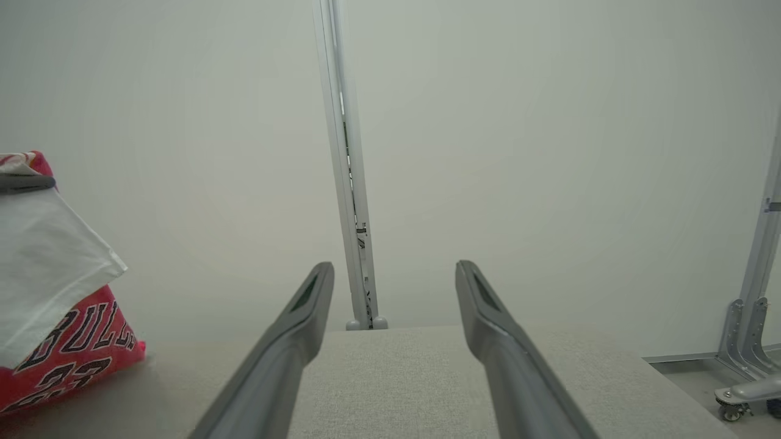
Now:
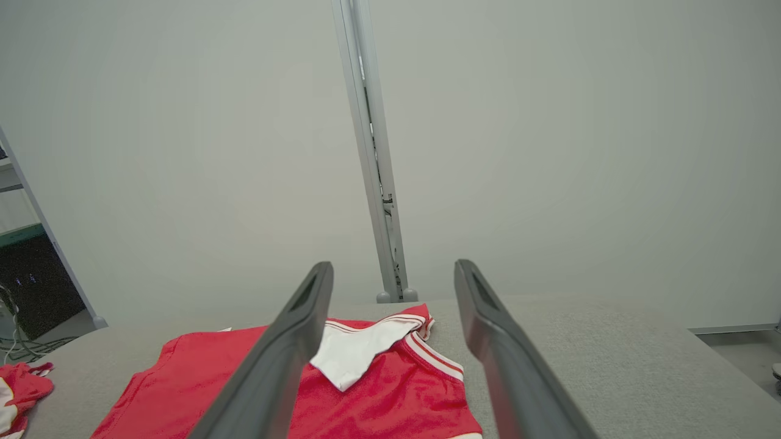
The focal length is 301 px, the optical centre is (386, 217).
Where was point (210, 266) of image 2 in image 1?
[171, 291]
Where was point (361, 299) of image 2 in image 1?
[332, 326]
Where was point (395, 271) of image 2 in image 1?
[365, 300]
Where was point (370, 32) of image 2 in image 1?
[351, 71]
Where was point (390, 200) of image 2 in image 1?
[364, 229]
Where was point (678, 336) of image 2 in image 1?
[629, 360]
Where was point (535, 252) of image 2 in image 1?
[500, 283]
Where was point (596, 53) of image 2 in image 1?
[553, 104]
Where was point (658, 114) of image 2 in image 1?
[606, 160]
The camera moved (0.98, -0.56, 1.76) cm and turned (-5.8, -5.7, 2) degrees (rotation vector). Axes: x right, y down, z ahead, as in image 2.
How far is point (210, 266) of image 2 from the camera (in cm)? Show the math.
In image 1: (171, 291)
Lens distortion: small
With the camera's turn undone = (171, 291) rotated by (5.8, 5.7, -2) degrees = (219, 262)
Disparity in x = 219 − 210 = 9 px, too small to triangulate
Estimated depth ≈ 84.0 cm
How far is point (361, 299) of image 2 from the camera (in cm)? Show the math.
In image 1: (332, 326)
Lens distortion: small
With the camera's turn undone = (332, 326) rotated by (5.8, 5.7, -2) degrees = (367, 293)
Disparity in x = 367 − 361 = 6 px, too small to triangulate
Estimated depth ≈ 82.2 cm
